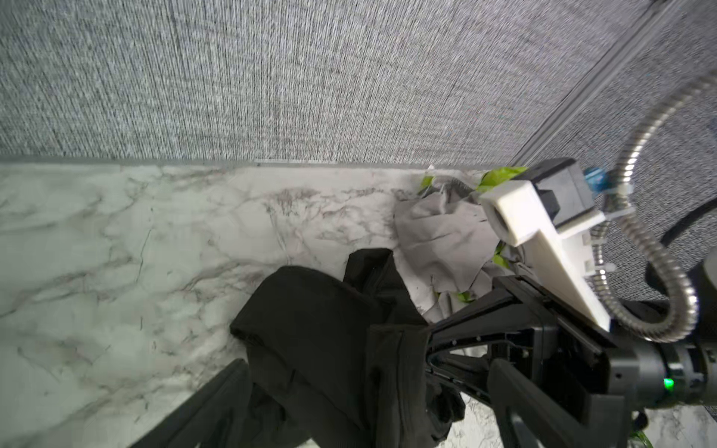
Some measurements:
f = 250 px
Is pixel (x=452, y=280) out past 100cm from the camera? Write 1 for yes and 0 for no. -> 0
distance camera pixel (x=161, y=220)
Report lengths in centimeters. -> roughly 35.3cm
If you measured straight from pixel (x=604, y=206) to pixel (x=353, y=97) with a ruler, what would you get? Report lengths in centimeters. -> roughly 44.9cm
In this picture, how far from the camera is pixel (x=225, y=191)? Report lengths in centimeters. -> roughly 41.4cm
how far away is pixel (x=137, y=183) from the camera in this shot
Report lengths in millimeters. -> roughly 370mm
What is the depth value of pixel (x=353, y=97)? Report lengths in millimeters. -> roughly 492mm
